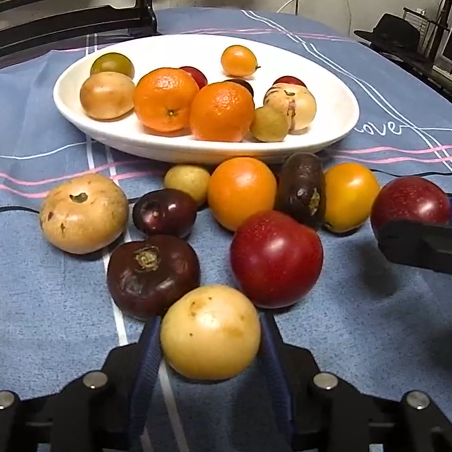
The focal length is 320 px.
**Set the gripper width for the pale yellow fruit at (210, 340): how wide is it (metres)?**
0.036 m

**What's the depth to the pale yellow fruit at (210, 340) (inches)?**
3.9 in

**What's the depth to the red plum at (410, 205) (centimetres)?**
10.8 cm

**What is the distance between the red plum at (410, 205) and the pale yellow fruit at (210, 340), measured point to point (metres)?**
0.093 m

